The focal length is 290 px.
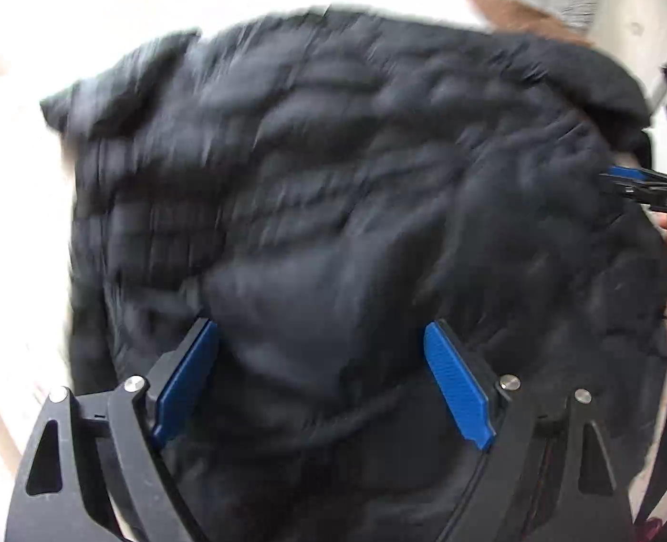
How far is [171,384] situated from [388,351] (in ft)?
0.290

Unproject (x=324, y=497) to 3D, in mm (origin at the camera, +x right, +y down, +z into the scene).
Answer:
(-3, 99, 99)

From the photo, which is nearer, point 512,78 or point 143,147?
point 143,147

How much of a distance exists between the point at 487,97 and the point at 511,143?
71 millimetres

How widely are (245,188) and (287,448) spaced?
0.141 metres

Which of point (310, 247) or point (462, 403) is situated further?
point (310, 247)

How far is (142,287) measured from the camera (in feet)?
0.433

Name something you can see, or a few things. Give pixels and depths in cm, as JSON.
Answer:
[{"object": "black quilted puffer jacket", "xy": [331, 213], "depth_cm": 16.3}]

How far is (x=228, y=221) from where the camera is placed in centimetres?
15.6

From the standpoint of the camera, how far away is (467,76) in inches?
9.67

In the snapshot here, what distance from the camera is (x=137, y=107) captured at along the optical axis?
6.88 inches

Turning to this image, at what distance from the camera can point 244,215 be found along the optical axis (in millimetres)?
158

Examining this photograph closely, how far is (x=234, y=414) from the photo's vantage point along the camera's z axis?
0.111 meters

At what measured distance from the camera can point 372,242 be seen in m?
0.143

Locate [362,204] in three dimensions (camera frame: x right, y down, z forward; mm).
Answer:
(17, -39, 169)

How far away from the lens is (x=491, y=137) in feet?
0.687

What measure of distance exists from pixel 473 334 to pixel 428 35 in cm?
38.2

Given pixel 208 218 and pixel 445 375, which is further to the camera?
pixel 208 218
